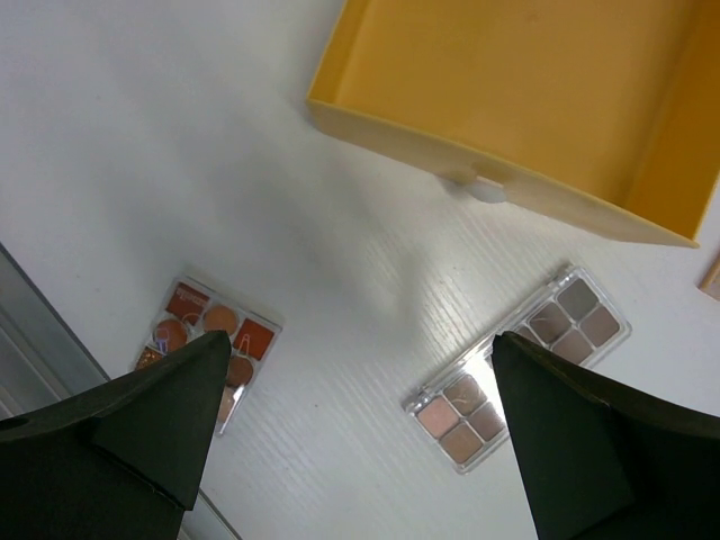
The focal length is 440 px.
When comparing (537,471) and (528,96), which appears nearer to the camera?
(537,471)

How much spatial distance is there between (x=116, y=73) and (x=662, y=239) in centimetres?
29.1

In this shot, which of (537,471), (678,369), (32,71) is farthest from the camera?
(678,369)

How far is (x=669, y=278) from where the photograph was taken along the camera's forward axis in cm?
25.7

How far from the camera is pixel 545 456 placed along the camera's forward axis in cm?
10.7

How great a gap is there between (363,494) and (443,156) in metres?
0.196

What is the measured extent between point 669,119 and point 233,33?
24.5 cm

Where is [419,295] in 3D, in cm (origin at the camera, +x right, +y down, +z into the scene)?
(2.9, 1.1, 25.3)

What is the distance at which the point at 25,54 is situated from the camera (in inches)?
9.32

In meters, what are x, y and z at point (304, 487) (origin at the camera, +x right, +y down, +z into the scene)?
(-0.038, 0.125, 0.259)

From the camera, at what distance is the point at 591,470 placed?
0.086 m

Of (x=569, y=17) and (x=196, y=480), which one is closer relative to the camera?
(x=196, y=480)

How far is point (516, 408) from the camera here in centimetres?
12.7

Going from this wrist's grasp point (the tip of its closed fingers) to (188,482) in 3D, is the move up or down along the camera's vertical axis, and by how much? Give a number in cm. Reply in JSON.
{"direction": "down", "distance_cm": 3.2}

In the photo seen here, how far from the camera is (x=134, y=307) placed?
24.8 cm

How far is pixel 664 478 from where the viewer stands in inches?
2.57

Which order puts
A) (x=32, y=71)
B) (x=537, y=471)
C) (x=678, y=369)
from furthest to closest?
(x=678, y=369) > (x=32, y=71) > (x=537, y=471)

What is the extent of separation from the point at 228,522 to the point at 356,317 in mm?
143

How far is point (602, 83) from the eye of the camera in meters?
0.247

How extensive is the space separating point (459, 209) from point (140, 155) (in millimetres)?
180

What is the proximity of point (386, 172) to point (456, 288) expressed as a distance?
77 mm

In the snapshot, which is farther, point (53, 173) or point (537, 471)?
point (53, 173)

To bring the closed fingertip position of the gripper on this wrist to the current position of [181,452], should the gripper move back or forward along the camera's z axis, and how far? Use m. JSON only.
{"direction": "back", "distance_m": 0.039}

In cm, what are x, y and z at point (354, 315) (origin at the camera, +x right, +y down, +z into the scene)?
(-0.8, 2.3, 25.3)

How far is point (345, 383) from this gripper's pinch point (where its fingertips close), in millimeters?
114

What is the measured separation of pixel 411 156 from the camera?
0.745 feet

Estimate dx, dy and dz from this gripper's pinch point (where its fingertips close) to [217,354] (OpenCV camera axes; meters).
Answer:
(-0.044, 0.003, -0.011)
